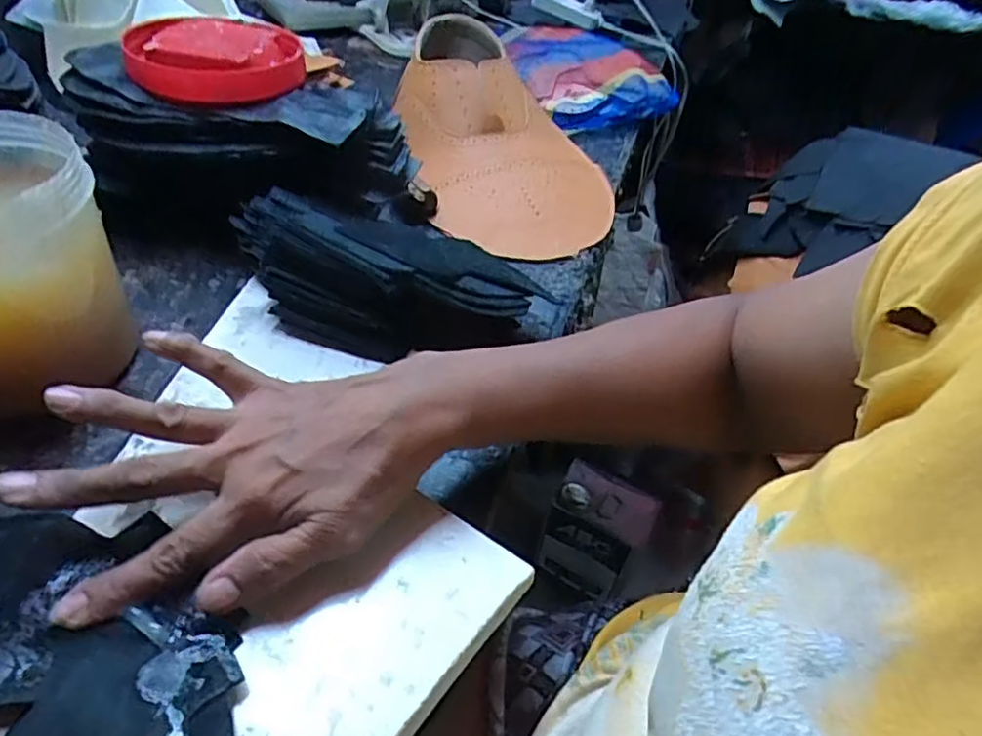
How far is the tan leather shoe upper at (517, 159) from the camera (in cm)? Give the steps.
Edges: (412, 58), (577, 254)
Physical span ≈ 22.9 cm
Apparent span = √((577 - 412)² + (254 - 58)²) = 256 px
Focal length ≈ 650 px
Distance = focal length · physical span / apparent span = 650 · 22.9 / 256 = 58.1 cm
